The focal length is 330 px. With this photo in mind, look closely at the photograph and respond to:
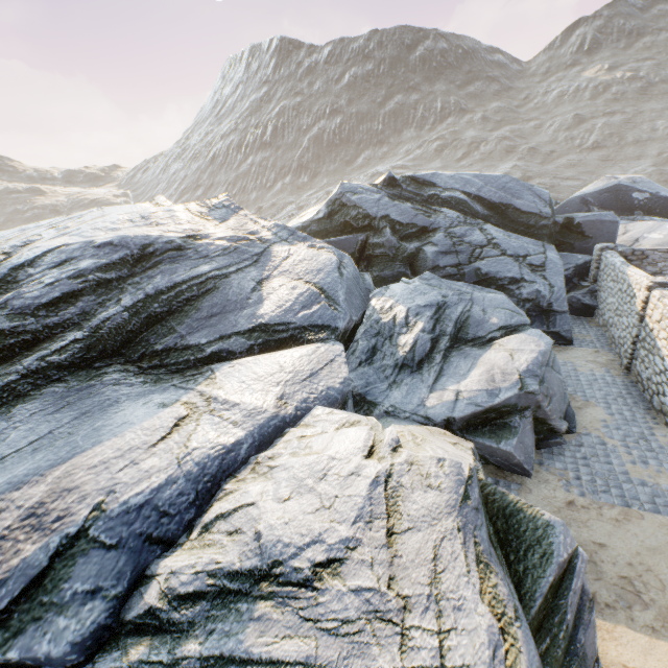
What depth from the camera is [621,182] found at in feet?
71.8

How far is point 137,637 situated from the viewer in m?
3.99

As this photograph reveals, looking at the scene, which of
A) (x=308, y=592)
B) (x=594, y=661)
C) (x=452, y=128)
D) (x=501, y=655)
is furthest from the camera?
(x=452, y=128)

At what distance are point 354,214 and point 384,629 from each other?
54.3ft

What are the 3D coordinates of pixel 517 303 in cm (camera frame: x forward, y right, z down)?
(1355, 743, -125)

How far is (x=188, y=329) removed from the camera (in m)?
9.18

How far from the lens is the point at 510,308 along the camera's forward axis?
11.0 metres

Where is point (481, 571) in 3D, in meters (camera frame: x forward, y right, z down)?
(3.37, 1.49, 2.39)

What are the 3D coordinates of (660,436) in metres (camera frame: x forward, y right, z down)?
(8.78, 8.58, 2.70)

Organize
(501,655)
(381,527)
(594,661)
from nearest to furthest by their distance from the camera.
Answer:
1. (501,655)
2. (381,527)
3. (594,661)

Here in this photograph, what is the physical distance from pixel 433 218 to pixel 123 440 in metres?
15.4

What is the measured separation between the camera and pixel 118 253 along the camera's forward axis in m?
9.94

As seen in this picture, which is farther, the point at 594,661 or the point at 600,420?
the point at 600,420

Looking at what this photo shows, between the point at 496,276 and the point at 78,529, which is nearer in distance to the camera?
the point at 78,529

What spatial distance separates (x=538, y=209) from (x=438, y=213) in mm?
5473

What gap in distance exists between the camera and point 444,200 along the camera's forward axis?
57.3ft

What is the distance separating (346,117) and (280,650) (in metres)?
91.8

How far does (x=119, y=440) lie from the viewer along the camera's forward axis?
5980mm

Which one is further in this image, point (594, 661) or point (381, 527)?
point (594, 661)

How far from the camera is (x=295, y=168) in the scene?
248ft

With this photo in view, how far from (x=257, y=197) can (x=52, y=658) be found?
8094cm

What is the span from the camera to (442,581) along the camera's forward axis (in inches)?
130

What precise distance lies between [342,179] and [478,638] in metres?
75.9
